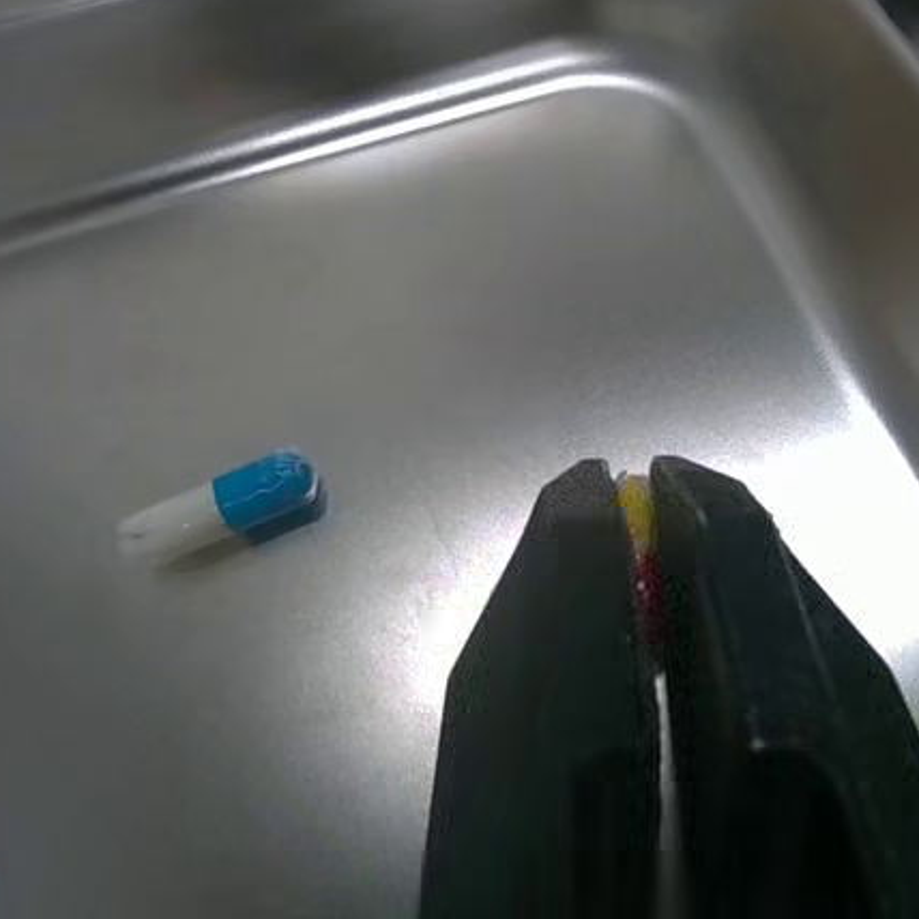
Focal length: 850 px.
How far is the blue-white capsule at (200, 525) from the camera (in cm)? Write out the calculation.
Physical size ≈ 2.7 cm
Endpoints: (126, 556), (319, 476)
Apparent size = √((319 - 126)² + (556 - 476)²) = 209 px
Distance = focal length · physical size / apparent size = 850 · 2.7 / 209 = 11.0 cm
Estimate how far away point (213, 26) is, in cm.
13.2
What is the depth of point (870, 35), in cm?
11.4
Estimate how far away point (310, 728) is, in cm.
9.4
